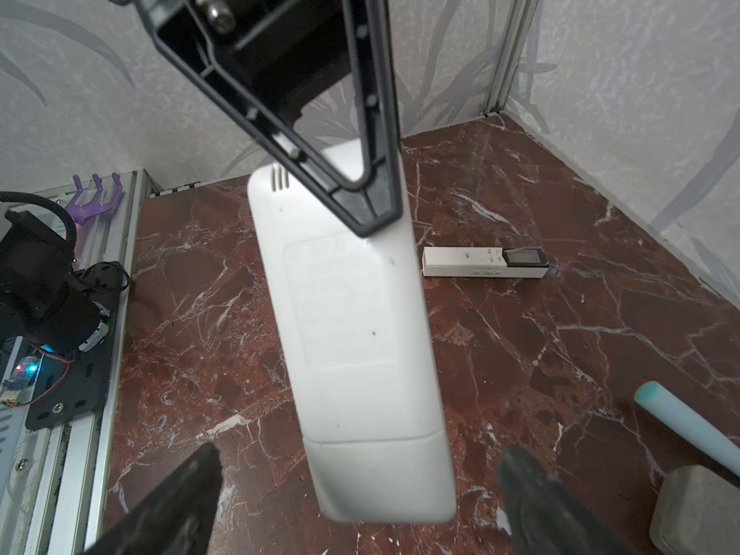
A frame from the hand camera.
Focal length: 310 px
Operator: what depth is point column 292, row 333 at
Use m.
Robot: 0.109 meters
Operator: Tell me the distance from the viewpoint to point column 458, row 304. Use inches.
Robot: 15.6 inches
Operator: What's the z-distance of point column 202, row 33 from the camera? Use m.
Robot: 0.084 meters
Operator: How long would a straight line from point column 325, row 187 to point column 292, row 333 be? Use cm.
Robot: 4.9 centimeters
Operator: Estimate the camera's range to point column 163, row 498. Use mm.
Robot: 67 millimeters
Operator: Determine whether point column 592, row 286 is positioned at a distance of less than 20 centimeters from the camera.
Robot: no
